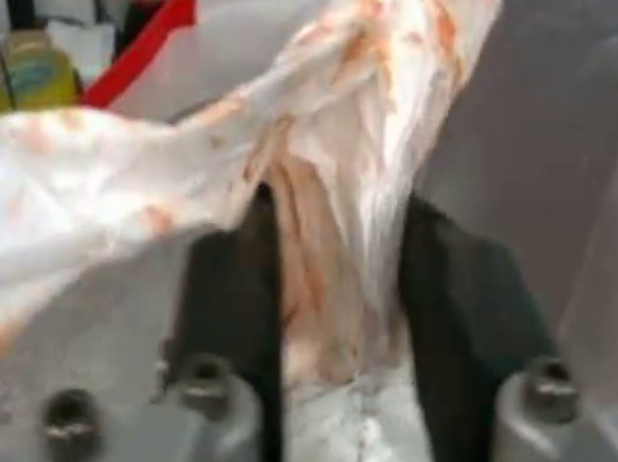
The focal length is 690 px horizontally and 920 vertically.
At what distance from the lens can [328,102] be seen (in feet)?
0.384

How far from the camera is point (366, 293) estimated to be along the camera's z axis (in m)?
0.122

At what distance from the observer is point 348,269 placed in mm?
121

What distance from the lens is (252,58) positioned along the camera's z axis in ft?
0.745

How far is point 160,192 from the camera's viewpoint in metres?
0.111

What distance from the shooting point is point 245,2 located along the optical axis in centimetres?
22.4

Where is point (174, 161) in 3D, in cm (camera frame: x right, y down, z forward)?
(-2.2, -0.8, 11.2)

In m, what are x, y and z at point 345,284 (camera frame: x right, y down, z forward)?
(0.006, 0.007, 0.122)

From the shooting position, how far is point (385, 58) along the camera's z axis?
0.384 feet

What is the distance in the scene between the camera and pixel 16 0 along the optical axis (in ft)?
4.248

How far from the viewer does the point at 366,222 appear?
0.118 metres
